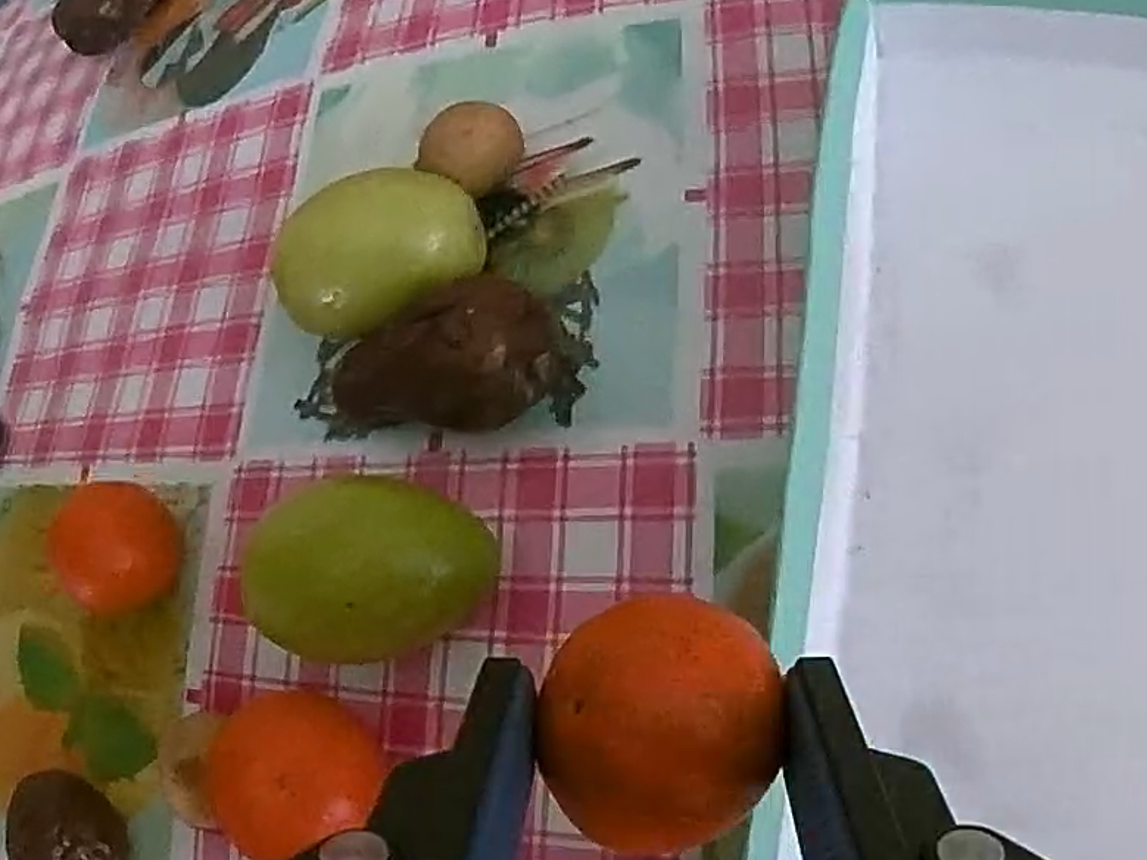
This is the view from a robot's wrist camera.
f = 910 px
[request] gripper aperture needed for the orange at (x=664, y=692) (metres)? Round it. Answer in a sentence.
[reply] A gripper closing on the orange at (x=664, y=692) needs an opening of about 0.03 metres.
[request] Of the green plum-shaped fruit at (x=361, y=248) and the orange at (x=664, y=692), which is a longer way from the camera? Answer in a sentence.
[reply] Of the green plum-shaped fruit at (x=361, y=248) and the orange at (x=664, y=692), the more remote from the camera is the green plum-shaped fruit.
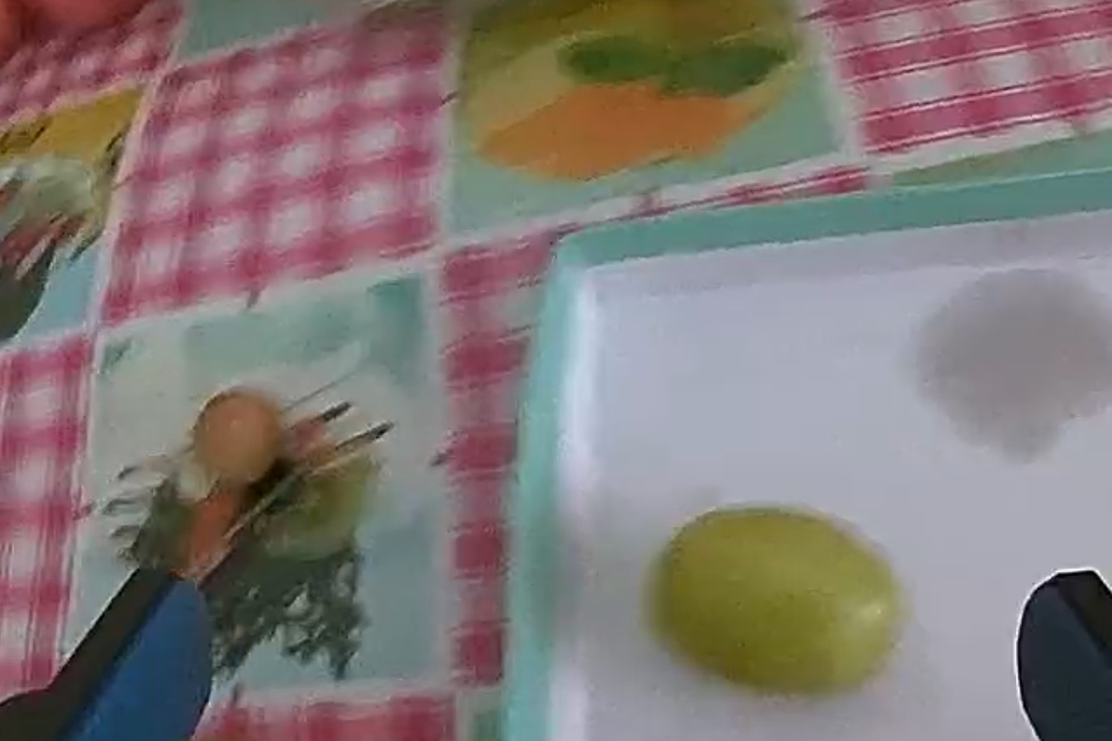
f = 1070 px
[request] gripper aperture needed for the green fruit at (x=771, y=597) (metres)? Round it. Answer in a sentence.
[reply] A gripper closing on the green fruit at (x=771, y=597) needs an opening of about 0.05 metres.
